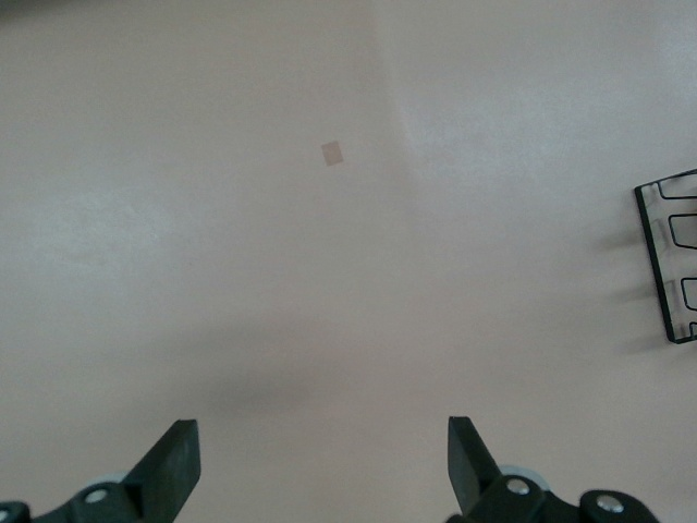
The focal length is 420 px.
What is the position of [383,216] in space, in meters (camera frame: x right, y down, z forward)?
(0.044, -0.068, 0.580)

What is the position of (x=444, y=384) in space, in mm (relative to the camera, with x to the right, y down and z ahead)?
(132, 168, 600)

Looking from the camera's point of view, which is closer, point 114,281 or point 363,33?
point 363,33

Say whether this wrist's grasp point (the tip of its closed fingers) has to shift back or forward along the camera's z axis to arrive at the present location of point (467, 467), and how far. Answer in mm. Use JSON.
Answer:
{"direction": "back", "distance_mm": 43}

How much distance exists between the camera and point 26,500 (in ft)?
2.081

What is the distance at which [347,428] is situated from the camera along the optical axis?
0.611 meters

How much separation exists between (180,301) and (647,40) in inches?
28.38

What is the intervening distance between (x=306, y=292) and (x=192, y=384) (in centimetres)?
21.6

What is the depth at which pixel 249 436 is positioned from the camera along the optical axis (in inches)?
24.25

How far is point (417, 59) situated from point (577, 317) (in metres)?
0.416

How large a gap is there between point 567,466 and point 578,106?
0.507 metres

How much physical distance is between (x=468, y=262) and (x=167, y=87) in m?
0.477

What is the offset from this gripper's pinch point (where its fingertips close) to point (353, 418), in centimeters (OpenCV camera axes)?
(1.2, 15.8, 44.5)

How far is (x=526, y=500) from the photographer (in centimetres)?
9.8

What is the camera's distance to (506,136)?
1.854 ft

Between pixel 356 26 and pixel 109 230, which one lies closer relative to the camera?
pixel 356 26

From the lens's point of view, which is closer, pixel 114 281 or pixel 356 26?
pixel 356 26

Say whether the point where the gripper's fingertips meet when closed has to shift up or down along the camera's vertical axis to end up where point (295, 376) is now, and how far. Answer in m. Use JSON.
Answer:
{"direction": "down", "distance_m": 0.096}

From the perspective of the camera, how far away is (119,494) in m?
0.106

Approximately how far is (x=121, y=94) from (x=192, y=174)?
5.72 inches

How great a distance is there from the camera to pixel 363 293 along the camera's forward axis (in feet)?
1.939

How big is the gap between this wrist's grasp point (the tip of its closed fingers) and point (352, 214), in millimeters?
438

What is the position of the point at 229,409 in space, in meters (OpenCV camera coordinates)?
(-0.179, 0.208, 0.613)

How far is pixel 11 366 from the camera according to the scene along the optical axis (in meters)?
0.616

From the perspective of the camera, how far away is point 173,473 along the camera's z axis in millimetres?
130
